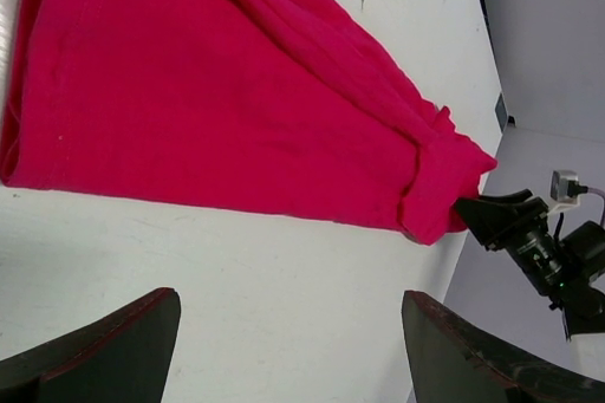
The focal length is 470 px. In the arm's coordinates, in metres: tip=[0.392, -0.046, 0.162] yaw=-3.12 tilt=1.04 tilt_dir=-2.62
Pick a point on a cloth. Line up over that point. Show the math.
Cloth: pixel (210, 84)
Going straight down, the gripper lands at: (47, 209)
Error right in the picture: about 0.103 m
Error up in the picture: about 0.048 m
Picture right, in the arm's axes = (cos(yaw), sin(yaw)) = (cos(-3.12), sin(-3.12)) = (-1.000, -0.022)
Picture up, in the arm's axes = (-sin(yaw), cos(yaw)) = (0.022, -1.000)
Move = error right * picture right + error up * picture up = 0.103 * (-1.000, -0.022) + 0.048 * (0.022, -1.000) = (-0.102, -0.050) m
New position = tip + move = (0.392, -0.046) + (-0.102, -0.050) = (0.290, -0.096) m
Distance to move = sqrt((-0.102)^2 + (-0.050)^2) = 0.114 m
Lined up before moving (within 0.02 m)? 0.114 >= 0.02, so no
